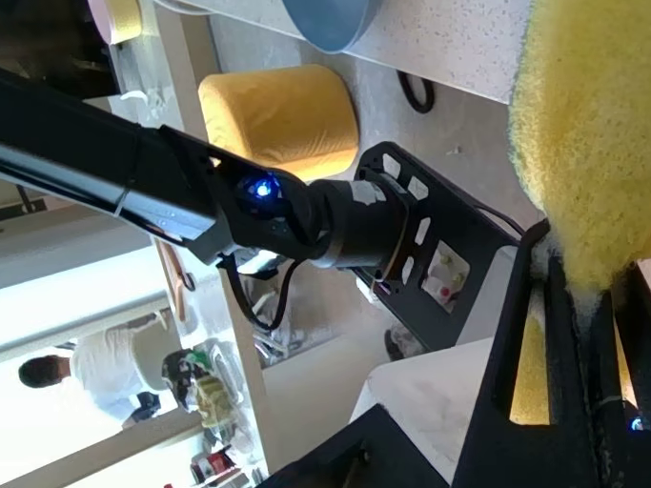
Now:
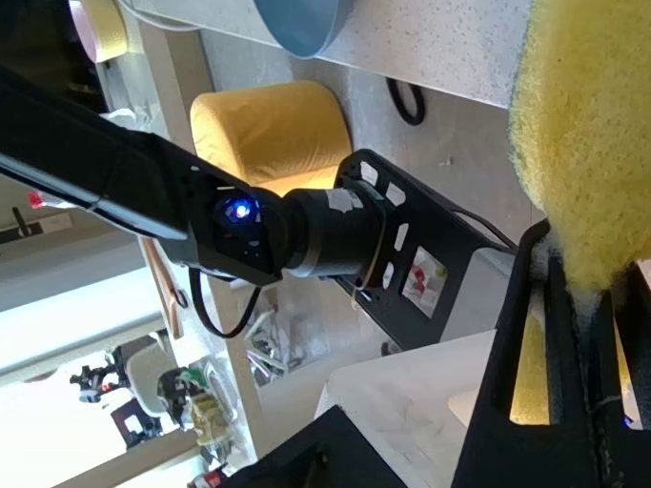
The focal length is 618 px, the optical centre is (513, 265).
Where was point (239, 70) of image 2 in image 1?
[246, 51]
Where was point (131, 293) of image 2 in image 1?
[132, 271]
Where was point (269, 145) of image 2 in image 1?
[276, 128]
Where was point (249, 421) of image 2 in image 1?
[254, 405]
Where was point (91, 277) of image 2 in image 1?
[94, 255]
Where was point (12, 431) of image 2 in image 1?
[12, 405]
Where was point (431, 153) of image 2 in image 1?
[438, 142]
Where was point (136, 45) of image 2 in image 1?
[151, 27]
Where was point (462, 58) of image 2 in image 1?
[494, 61]
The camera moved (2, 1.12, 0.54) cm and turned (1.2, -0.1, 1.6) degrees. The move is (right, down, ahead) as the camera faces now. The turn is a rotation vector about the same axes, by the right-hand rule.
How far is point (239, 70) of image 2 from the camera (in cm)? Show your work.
Same point in image 1: (246, 51)
Lens distortion: small
Corrected for the turn = (246, 51) rotated by (-1.2, 0.1, -1.6) degrees = (243, 73)
Parallax in x = 243 − 239 = 4 px, too small to triangulate
Estimated depth ≈ 310.0 cm
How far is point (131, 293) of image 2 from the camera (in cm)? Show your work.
Same point in image 1: (132, 271)
Lens distortion: small
Corrected for the turn = (132, 271) rotated by (-1.2, 0.1, -1.6) degrees = (134, 295)
Parallax in x = 134 − 131 = 3 px, too small to triangulate
Estimated depth ≈ 317.8 cm
